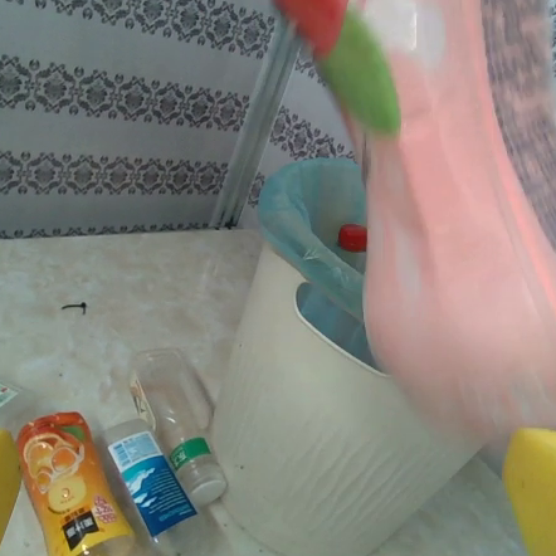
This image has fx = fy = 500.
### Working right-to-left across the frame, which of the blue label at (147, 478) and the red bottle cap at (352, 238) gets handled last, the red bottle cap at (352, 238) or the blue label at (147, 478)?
The blue label.

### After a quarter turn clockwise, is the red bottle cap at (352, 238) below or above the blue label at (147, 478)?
Below.

